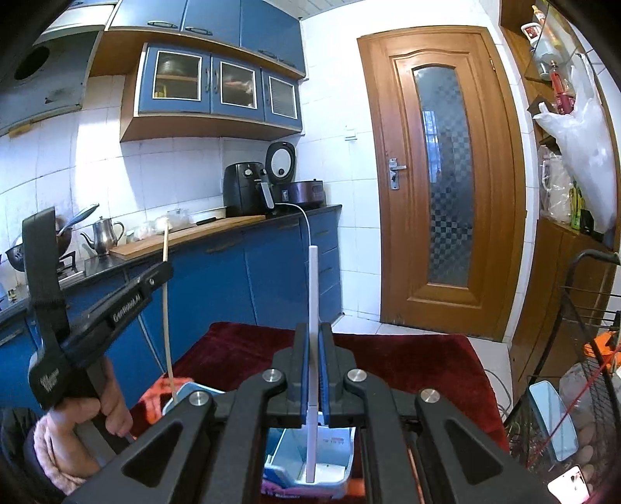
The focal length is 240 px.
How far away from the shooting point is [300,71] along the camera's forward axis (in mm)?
1183

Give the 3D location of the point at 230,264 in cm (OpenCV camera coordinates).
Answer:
(-30.4, -1.8, 86.6)

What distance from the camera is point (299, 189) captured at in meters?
1.314

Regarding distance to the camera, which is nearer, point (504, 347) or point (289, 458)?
point (289, 458)

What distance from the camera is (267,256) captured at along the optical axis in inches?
40.48

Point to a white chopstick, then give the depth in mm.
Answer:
[313,294], 127 mm

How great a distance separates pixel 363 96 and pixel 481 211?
0.947 meters

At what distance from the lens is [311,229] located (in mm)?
1273

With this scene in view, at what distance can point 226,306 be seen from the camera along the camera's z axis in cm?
86.9

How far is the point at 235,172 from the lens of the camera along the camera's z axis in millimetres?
1084

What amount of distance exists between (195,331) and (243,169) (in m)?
0.792

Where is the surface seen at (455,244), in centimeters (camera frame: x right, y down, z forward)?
(79.9, -14.0, 114.0)

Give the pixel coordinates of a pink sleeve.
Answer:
(48, 452)

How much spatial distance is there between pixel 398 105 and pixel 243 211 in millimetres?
1036

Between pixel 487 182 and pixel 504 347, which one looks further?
pixel 504 347

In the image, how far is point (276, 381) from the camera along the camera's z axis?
0.242 feet

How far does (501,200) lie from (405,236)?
0.614 meters

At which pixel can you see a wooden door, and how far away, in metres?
(443,186), 1.078 metres

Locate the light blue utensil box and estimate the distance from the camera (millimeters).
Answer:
(331, 473), 199 millimeters

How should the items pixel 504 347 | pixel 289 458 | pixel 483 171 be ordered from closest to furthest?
pixel 289 458, pixel 483 171, pixel 504 347

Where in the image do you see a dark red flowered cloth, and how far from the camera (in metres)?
(407, 360), 0.376 metres

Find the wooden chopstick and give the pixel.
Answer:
(166, 329)

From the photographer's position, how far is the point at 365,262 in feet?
4.929
